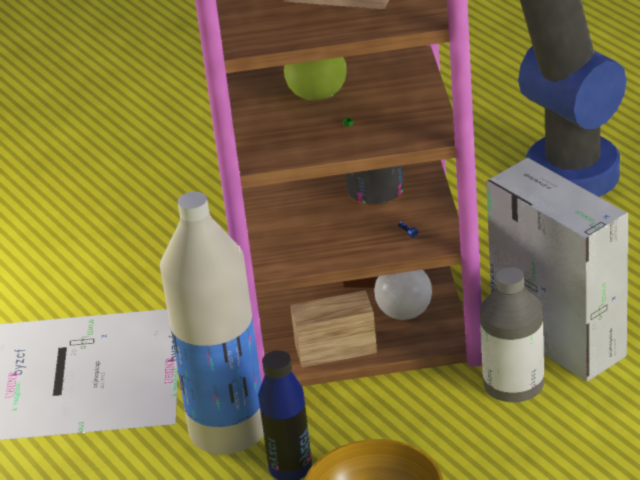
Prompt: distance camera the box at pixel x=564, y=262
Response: 2.05 m.

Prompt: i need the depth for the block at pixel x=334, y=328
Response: 2.13 m.

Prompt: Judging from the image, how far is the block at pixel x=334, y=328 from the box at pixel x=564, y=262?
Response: 0.27 m.

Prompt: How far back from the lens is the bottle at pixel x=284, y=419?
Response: 1.98 m.

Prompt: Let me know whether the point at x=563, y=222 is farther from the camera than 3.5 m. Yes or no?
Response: No.

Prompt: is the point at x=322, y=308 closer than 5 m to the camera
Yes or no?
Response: Yes.

